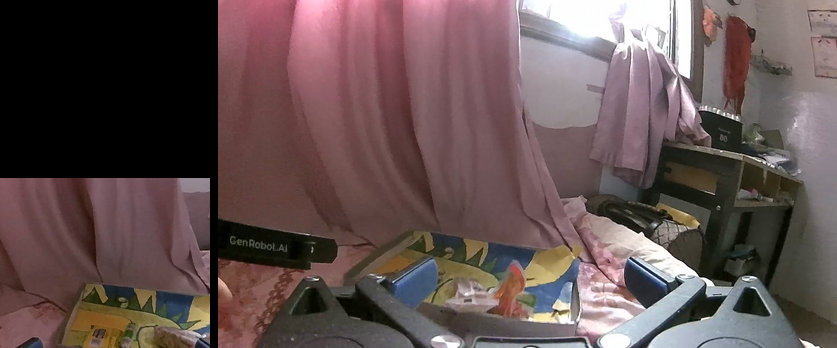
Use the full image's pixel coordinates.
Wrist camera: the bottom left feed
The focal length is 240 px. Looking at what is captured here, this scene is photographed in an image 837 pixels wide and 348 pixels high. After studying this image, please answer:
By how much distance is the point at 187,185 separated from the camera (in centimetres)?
75.1

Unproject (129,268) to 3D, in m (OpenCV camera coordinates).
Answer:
(0.068, 0.015, 0.656)

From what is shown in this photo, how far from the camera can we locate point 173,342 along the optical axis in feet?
1.14

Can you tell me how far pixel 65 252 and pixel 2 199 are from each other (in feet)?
0.68

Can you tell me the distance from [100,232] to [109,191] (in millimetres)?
104

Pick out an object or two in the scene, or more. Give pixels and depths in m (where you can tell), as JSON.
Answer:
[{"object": "yellow packet", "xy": [100, 337], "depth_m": 0.364}, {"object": "clear-wrapped snack bag", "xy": [176, 337]}, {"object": "slim green-and-white tube", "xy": [128, 337], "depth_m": 0.348}]

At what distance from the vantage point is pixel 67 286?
1.839 ft

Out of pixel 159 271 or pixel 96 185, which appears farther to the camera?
pixel 159 271

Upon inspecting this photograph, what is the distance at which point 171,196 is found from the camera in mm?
577

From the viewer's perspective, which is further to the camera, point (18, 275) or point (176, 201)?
point (176, 201)

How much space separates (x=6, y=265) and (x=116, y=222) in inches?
11.44

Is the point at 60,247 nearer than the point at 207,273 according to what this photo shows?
Yes

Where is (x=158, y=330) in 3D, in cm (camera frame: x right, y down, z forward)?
(9.5, 11.9, 39.9)

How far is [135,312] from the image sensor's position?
20.16 inches

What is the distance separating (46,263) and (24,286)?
74 millimetres

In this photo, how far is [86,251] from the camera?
60.5 cm

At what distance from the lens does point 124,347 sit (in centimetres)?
31.9

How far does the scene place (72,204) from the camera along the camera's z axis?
0.55 meters
